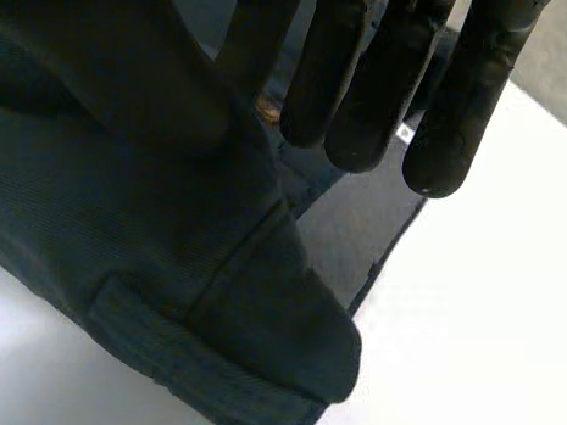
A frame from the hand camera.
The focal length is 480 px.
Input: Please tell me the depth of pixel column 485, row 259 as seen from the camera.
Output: 27.4 cm
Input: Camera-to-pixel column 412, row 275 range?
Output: 23.3 cm
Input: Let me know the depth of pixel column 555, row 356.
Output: 24.4 cm
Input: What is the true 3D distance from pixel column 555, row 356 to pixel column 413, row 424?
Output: 11.3 cm
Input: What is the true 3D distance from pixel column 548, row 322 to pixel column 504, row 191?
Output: 12.0 cm
